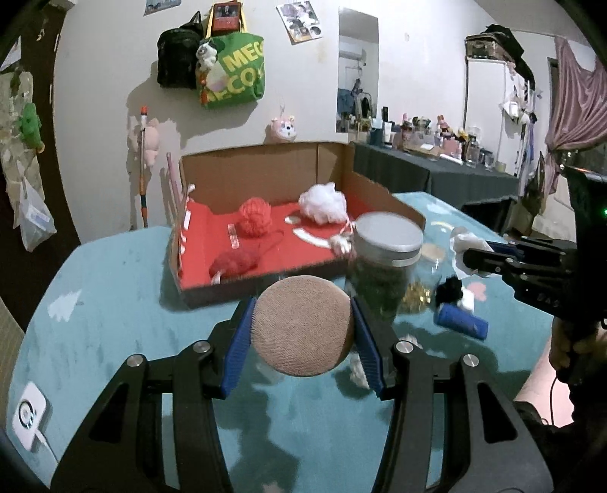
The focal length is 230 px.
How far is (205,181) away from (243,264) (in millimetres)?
225

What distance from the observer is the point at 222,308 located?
26.1cm

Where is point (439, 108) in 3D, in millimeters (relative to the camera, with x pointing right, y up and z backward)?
(1097, 1065, -1398)

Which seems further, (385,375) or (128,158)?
(128,158)

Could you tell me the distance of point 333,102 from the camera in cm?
118.1

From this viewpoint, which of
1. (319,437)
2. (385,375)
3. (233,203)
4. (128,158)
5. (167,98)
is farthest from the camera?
(128,158)

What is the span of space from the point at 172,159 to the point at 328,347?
1275mm

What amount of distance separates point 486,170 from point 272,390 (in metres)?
1.637

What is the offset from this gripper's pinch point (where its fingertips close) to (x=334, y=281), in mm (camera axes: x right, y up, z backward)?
(44, -17, -178)

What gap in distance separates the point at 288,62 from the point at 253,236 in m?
1.118

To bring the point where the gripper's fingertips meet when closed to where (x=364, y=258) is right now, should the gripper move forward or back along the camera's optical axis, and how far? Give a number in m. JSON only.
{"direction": "forward", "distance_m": 0.040}

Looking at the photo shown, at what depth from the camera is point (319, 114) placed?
3.931 feet

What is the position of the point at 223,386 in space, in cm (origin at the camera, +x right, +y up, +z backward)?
(-2.5, -4.5, -6.1)

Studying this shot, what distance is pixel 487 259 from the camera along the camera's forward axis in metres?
0.156

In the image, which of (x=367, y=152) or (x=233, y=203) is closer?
(x=233, y=203)

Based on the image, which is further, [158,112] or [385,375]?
[158,112]

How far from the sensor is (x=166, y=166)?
3.462 feet

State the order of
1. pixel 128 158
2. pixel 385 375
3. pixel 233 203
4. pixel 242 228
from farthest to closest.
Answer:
pixel 128 158 → pixel 233 203 → pixel 242 228 → pixel 385 375

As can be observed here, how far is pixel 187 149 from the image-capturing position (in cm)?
105.7

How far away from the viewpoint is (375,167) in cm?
114.0

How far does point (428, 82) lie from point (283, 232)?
1.757 m

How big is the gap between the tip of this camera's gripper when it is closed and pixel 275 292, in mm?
23

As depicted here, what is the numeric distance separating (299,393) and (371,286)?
0.114 m

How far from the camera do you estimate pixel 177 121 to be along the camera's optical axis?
96.2 centimetres

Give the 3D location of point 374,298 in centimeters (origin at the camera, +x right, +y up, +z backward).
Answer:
(5.9, -4.5, -17.9)

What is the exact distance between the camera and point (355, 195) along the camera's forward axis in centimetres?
49.9

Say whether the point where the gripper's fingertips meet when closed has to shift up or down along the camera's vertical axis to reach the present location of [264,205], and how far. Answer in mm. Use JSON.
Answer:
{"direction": "up", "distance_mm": 99}
